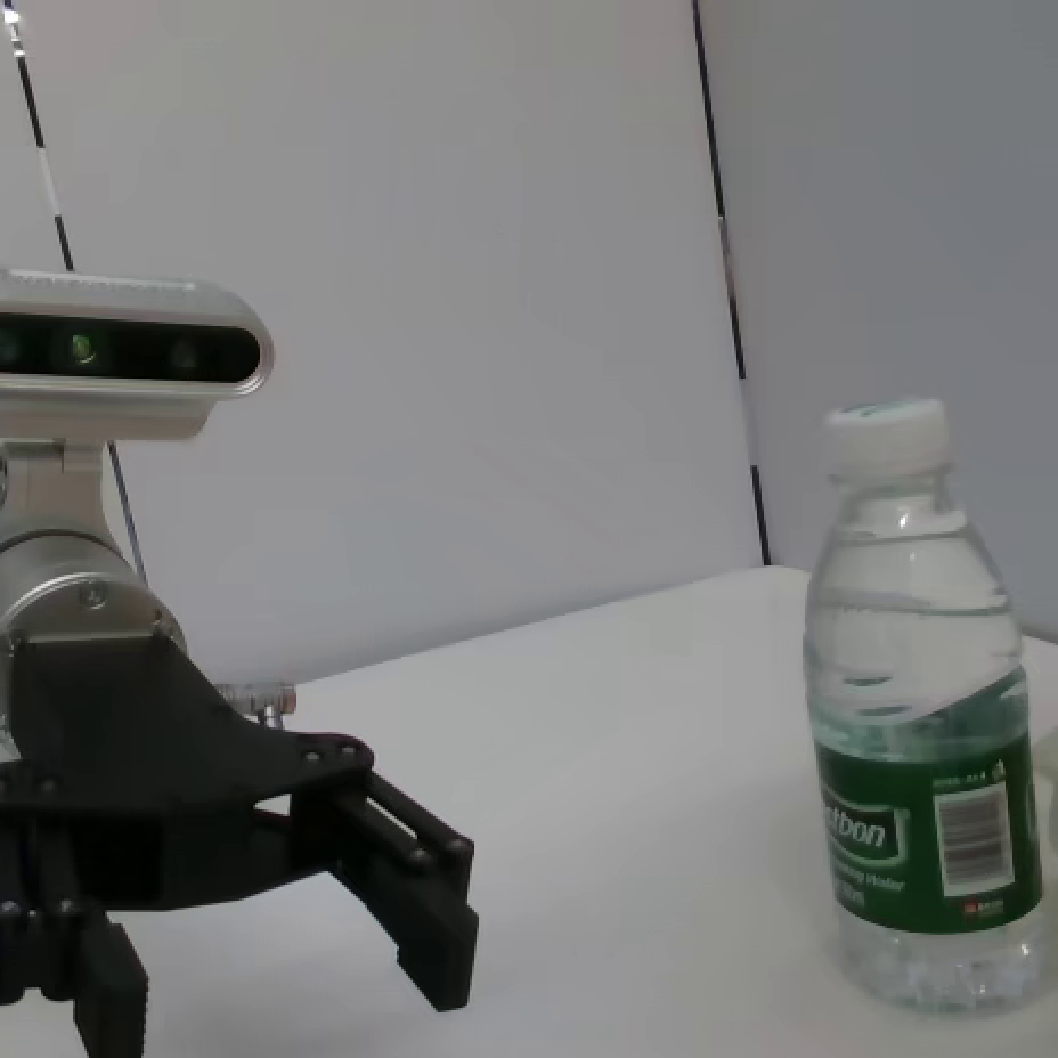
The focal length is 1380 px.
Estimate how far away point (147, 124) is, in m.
0.807
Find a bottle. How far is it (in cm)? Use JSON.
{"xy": [913, 639], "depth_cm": 38.8}
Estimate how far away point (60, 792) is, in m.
0.293
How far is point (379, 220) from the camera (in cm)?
84.2
